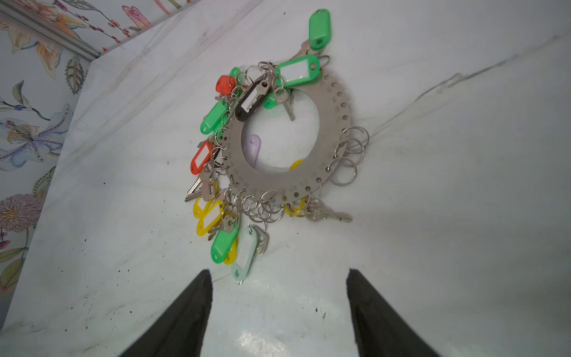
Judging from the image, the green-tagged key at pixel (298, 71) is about 40 mm long.
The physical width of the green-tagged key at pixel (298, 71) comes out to 25 mm.
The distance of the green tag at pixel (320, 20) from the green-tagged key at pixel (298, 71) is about 64 mm.
